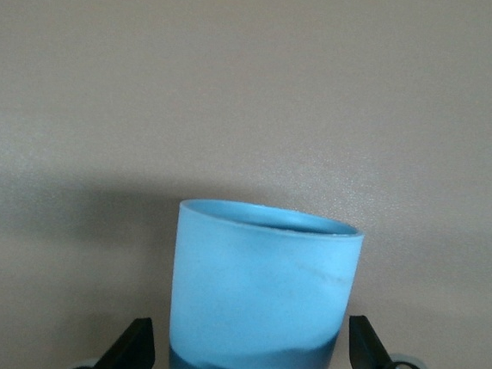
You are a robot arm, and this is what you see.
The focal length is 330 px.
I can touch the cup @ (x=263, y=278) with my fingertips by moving 7 mm to the right, 41 mm up and 52 mm back.
